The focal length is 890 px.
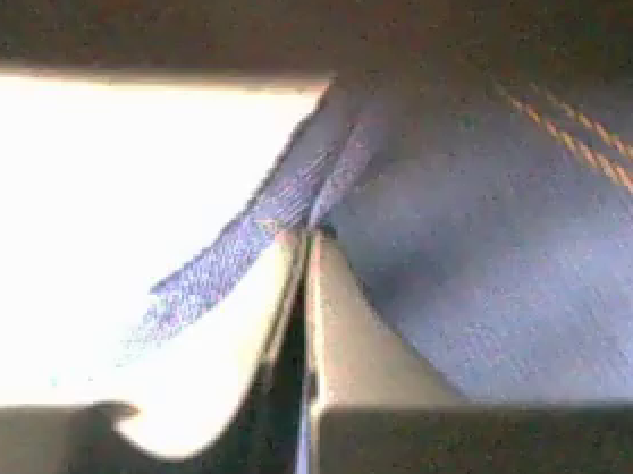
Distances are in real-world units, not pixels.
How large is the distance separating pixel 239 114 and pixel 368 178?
0.085 feet

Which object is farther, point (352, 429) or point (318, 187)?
point (318, 187)

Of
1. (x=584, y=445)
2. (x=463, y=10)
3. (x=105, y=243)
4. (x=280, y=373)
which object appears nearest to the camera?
(x=584, y=445)

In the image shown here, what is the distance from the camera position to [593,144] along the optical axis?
0.155 meters

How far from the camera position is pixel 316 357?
9.4cm

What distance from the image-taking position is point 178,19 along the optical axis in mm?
150

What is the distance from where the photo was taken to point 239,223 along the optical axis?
0.166 meters

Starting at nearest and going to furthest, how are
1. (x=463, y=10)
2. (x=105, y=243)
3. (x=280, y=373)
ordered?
(x=280, y=373) → (x=463, y=10) → (x=105, y=243)

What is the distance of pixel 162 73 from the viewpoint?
15.5 centimetres

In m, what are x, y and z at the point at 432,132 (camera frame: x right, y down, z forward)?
(0.021, -0.019, 0.156)

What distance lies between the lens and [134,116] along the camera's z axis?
6.26 inches

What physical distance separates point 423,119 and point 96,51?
0.058 meters

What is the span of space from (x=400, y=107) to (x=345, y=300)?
0.056 metres

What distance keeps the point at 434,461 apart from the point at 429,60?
0.124 metres

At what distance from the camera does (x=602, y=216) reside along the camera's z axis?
6.30 inches

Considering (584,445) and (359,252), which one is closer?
(584,445)

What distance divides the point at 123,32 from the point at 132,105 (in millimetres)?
13

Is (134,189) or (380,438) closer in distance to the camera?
(380,438)

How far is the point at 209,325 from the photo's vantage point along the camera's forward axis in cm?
10.2

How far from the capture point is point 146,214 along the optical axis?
167 mm

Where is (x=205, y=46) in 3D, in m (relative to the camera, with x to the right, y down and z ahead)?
(-0.019, -0.033, 0.152)

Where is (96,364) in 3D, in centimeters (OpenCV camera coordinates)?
(-4.3, 2.5, 18.0)

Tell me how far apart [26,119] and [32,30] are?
1.7 centimetres
